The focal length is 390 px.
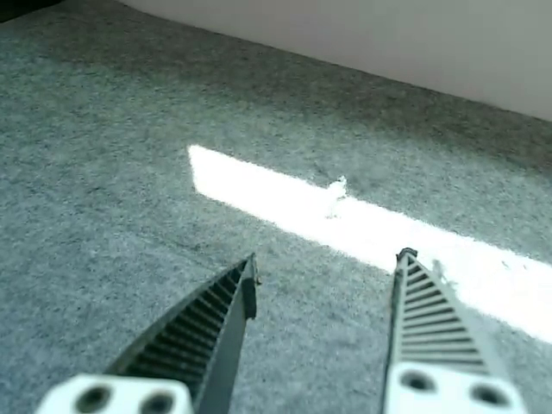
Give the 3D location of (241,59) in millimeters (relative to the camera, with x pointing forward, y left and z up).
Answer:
(429, 37, 160)

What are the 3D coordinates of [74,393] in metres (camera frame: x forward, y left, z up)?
(0.071, 0.037, -0.034)

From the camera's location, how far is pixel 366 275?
0.787 ft

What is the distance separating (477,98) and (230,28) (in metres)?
0.29

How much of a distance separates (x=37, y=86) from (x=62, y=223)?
0.18 metres

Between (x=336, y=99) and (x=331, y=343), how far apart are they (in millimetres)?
256

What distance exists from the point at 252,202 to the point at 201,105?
0.430ft

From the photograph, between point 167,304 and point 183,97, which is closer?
point 167,304

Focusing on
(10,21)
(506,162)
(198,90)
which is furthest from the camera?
(10,21)

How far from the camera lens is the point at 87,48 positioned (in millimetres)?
414

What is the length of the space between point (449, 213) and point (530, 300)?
3.00 inches

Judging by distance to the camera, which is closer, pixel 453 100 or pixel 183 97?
pixel 183 97

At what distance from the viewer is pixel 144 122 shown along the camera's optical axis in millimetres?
331

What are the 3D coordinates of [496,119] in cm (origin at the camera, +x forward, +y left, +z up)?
(38.8, -21.9, 8.6)

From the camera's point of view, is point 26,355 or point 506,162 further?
point 506,162

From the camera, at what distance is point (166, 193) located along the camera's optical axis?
10.75 inches

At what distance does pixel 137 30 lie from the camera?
0.46m

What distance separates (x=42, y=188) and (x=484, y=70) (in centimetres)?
40.7

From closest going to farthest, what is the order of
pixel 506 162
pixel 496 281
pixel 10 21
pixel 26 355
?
pixel 26 355
pixel 496 281
pixel 506 162
pixel 10 21

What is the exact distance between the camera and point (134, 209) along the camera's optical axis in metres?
0.26

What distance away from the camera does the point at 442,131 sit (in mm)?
364

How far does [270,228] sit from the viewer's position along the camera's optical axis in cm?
25.9

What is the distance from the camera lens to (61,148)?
29.6 centimetres
